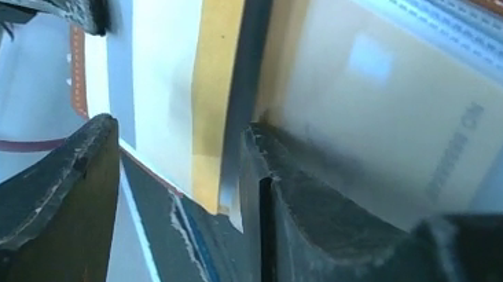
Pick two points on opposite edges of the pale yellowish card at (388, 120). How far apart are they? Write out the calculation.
Physical span ≈ 4.9 cm
Endpoints: (267, 49), (484, 176)
Apparent span = sqrt((484 - 267)^2 + (176 - 49)^2) = 251 px
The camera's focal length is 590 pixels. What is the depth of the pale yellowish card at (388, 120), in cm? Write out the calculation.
Depth = focal length * physical span / apparent span = 590 * 4.9 / 251 = 11.5 cm
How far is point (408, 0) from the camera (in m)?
0.101
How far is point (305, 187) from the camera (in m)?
0.095
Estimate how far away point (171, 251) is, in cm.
39.2
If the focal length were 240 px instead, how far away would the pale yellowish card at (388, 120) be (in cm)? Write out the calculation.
Depth = focal length * physical span / apparent span = 240 * 4.9 / 251 = 4.7 cm
